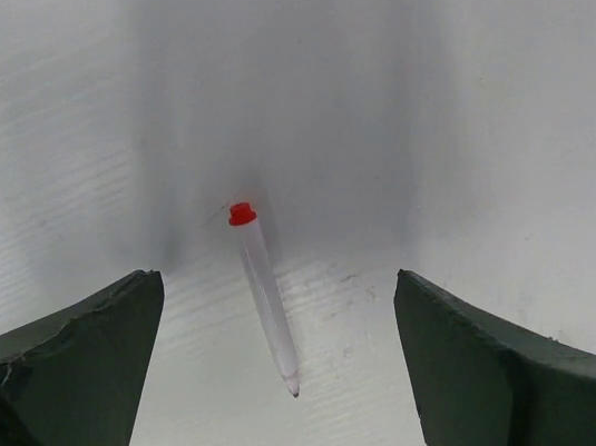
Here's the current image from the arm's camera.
At what distance from the camera does the surface at (490, 274) appear? Roughly is fine.

18 cm

What is the distance between the camera and the surface at (248, 45)? Roughly is fine.

13 cm

For the log: distance between the surface at (427, 41) and the surface at (284, 216)? Roughly is fine.

7 cm

If I'm looking through this camera, how far away is the surface at (158, 393)? Roughly is fine.

17 cm

How far off is the surface at (284, 216) from whoever took this picture? Roughly is fine.

15 cm

At what distance from the camera does the surface at (427, 41) appear? Roughly is fine.

14 cm

What's the z-distance of the surface at (423, 342) from the camera? Roughly is fine.

12 cm

Checking: how far is the surface at (564, 1) from my camera right now? Roughly is fine.

14 cm

